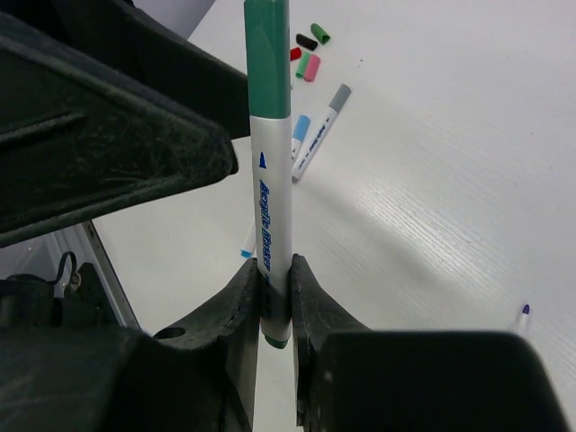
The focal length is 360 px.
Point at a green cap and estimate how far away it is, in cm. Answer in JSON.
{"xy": [266, 26], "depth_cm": 9.0}
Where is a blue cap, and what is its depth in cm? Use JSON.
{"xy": [302, 123], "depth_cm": 40.3}
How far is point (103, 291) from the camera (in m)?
0.51
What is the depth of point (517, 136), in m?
0.29
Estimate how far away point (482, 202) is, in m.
0.29
